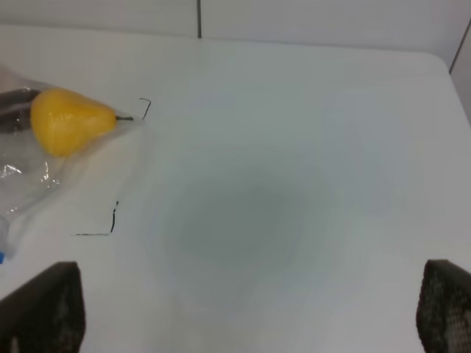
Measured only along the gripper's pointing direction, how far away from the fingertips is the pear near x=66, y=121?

15.1 inches

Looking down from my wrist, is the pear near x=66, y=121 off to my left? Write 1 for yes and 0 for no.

1

